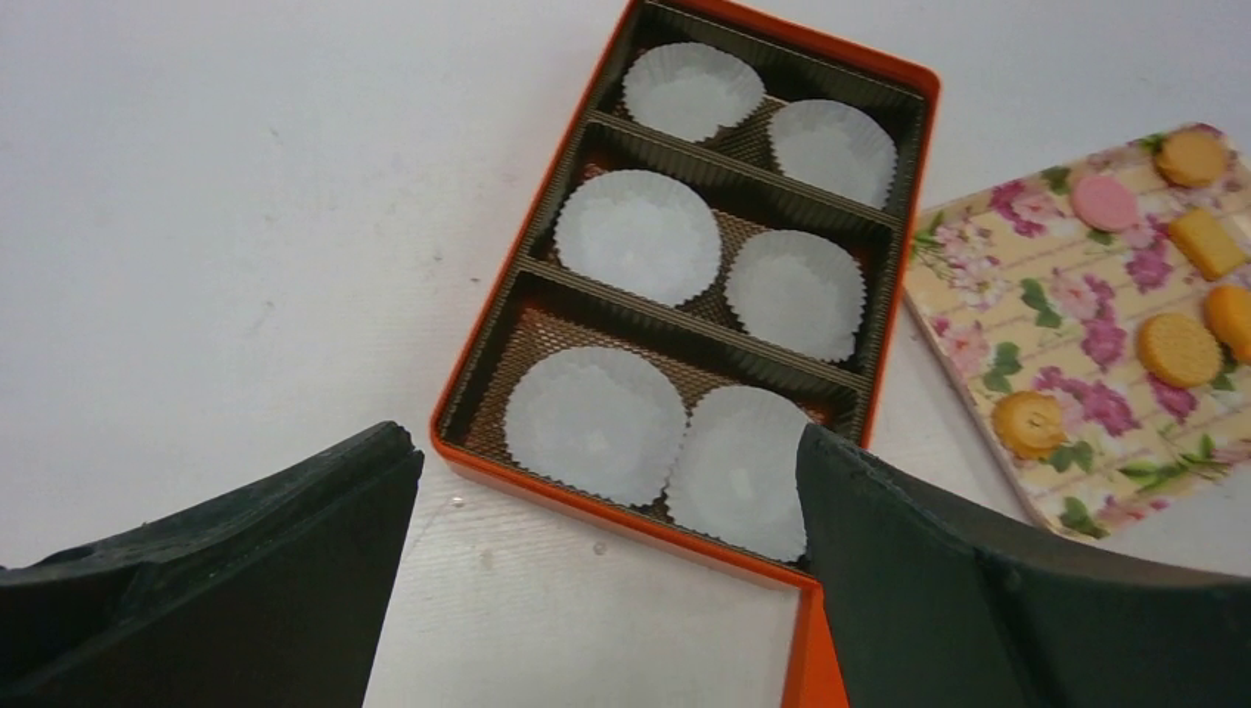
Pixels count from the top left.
**With the gripper opened to 0.1 m, will the yellow cookie at pixel (1179, 350) fit between the fingers? (yes/no)**
Yes.

**Could you estimate how far the pink cookie at pixel (1105, 205) is from the camera (m)? Tell me briefly.**
The estimated depth of the pink cookie at pixel (1105, 205) from the camera is 0.431 m.

